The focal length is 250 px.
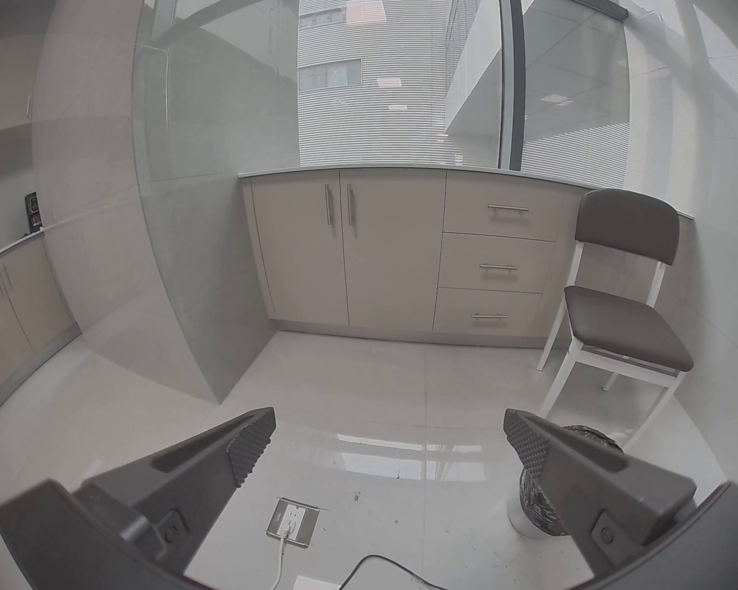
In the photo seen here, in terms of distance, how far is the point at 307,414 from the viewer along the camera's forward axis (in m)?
0.822

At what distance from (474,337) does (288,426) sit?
0.883 m

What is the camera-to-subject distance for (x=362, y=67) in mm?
1028

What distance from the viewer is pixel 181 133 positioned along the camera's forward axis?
21.37 inches

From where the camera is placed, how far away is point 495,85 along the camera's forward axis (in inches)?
34.79

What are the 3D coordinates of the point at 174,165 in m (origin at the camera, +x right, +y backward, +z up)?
(-0.567, -0.552, 0.370)

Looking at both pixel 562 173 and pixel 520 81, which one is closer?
pixel 520 81

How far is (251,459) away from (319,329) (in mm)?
1183

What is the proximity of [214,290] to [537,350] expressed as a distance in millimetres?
1439

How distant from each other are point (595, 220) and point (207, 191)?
1297 millimetres

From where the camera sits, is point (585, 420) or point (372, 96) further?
point (372, 96)

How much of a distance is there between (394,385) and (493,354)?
19.90 inches

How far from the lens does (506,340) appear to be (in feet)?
3.519

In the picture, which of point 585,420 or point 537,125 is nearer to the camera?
point 585,420

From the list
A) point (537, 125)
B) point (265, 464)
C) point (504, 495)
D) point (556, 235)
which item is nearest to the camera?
point (504, 495)

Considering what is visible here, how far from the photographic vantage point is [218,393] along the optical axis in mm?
829

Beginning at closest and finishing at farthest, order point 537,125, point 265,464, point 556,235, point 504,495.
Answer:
1. point 504,495
2. point 265,464
3. point 556,235
4. point 537,125

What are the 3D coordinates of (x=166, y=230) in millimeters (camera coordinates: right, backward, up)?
(-580, -576, 180)

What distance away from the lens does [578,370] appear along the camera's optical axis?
0.882 m

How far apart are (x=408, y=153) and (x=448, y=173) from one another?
56.3cm

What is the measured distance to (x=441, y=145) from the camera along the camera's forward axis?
1119mm

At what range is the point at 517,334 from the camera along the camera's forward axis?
0.989 m

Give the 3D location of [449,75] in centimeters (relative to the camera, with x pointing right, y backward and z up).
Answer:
(38.4, -92.8, 109.5)
